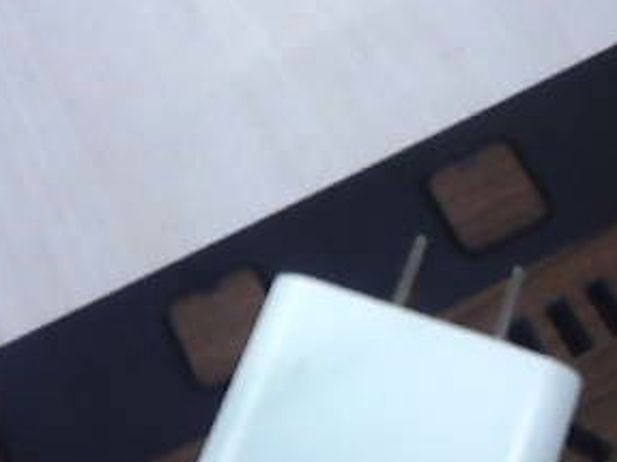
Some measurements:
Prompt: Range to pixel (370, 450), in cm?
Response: 8.7 cm

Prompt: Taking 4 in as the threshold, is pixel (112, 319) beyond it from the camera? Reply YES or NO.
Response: YES

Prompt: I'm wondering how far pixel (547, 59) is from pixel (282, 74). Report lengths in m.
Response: 0.051 m

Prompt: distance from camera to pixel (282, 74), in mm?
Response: 191 mm

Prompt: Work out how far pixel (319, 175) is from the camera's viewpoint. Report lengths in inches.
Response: 7.2 in

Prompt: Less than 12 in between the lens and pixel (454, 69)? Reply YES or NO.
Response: YES

